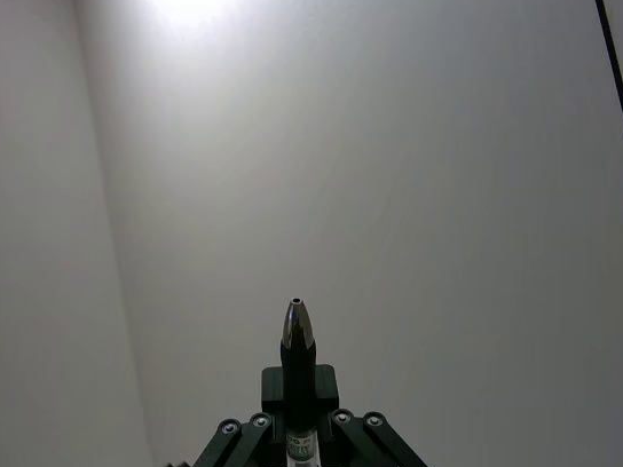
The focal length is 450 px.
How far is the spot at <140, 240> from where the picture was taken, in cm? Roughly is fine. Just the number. 89
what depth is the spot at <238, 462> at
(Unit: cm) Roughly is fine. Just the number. 12
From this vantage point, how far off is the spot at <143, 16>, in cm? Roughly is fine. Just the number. 81
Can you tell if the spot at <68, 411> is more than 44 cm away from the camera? yes
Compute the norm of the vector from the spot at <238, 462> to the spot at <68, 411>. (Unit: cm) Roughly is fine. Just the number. 90
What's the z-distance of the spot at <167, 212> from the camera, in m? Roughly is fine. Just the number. 0.81
